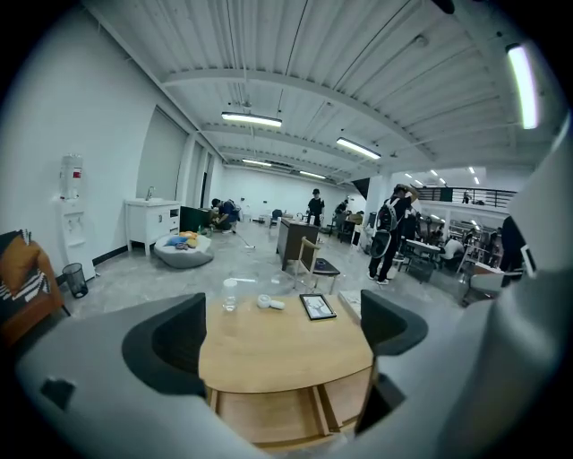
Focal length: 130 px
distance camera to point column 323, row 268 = 1.318 metres
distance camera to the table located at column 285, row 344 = 0.435 metres
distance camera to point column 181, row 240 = 1.556 metres
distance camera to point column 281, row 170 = 4.779 metres
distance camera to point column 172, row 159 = 2.399 metres
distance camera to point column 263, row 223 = 5.078 metres
